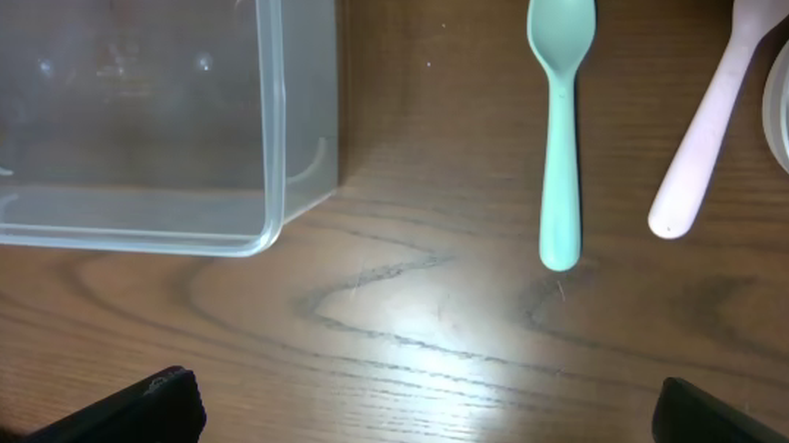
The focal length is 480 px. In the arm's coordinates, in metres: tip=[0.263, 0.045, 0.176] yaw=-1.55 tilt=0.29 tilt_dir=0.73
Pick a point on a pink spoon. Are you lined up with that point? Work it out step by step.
Pink spoon: at (761, 15)
Spot straight below the gripper: (483, 230)
Offset right in the picture: about 0.125 m
Offset up in the picture: about 0.108 m
Picture right, in the arm's axes = (cos(yaw), sin(yaw)) = (cos(-1.55), sin(-1.55)) = (0.021, -1.000)
Picture up, in the arm's axes = (-sin(yaw), cos(yaw)) = (1.000, 0.021)
Move = offset right * picture right + offset up * picture up = 0.125 * (0.021, -1.000) + 0.108 * (1.000, 0.021) = (0.111, -0.123) m
Goal = tip + move = (0.263, 0.045) + (0.111, -0.123) = (0.374, -0.078) m
Distance to move = sqrt(0.111^2 + (-0.123)^2) = 0.166 m
Lined up (within 0.02 m)? 0.166 >= 0.02, so no
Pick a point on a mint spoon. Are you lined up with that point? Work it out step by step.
Mint spoon: at (562, 8)
Spot straight below the gripper: (483, 230)
Offset right in the picture: about 0.036 m
Offset up in the picture: about 0.114 m
Picture right, in the arm's axes = (cos(yaw), sin(yaw)) = (cos(-1.55), sin(-1.55)) = (0.021, -1.000)
Picture up, in the arm's axes = (-sin(yaw), cos(yaw)) = (1.000, 0.021)
Move = offset right * picture right + offset up * picture up = 0.036 * (0.021, -1.000) + 0.114 * (1.000, 0.021) = (0.115, -0.034) m
Goal = tip + move = (0.263, 0.045) + (0.115, -0.034) = (0.378, 0.011) m
Distance to move = sqrt(0.115^2 + (-0.034)^2) = 0.120 m
Lined up (within 0.02 m)? 0.120 >= 0.02, so no
